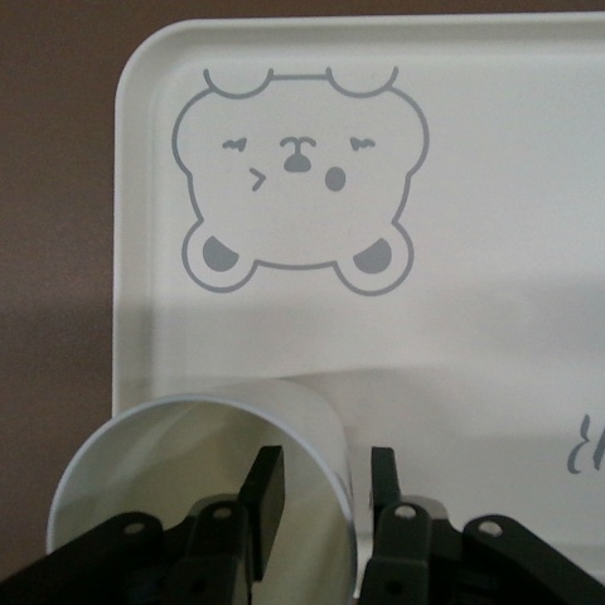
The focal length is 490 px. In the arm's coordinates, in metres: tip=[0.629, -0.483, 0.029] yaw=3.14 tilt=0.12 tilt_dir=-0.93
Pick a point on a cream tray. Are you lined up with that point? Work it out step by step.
Cream tray: pixel (517, 189)
Spot straight below the gripper: (336, 461)
Error right in the picture ≈ 0.073 m
Error up in the picture ≈ 0.106 m
Picture right, in the arm's axes = (cos(yaw), sin(yaw)) = (cos(3.14), sin(3.14)) = (-1.000, 0.002)
Picture up, in the arm's axes = (-sin(yaw), cos(yaw)) = (-0.002, -1.000)
Move = error right · picture right + error up · picture up = 0.073 · (-1.000, 0.002) + 0.106 · (-0.002, -1.000) = (-0.073, -0.106) m
Goal = tip + move = (0.629, -0.483) + (-0.073, -0.106) = (0.556, -0.589) m
Distance to move = √((-0.073)² + (-0.106)²) = 0.129 m
Lined up (within 0.02 m)? 0.129 ≥ 0.02, so no
